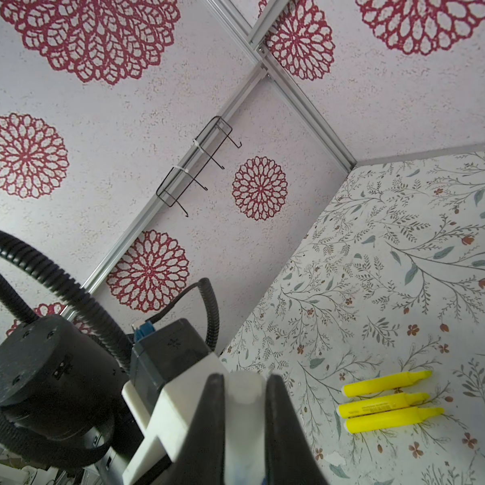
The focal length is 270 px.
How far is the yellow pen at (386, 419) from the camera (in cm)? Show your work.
True span ≈ 11.8 cm
Edge pixels: (346, 426), (444, 410)
Span in pixels = √((444 - 346)² + (426 - 410)²) = 99 px
Depth = focal length · true span / span in pixels = 270 · 11.8 / 99 = 32.2 cm
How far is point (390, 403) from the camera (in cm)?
34.2
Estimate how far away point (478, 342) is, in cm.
32.0
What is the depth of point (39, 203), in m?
0.627
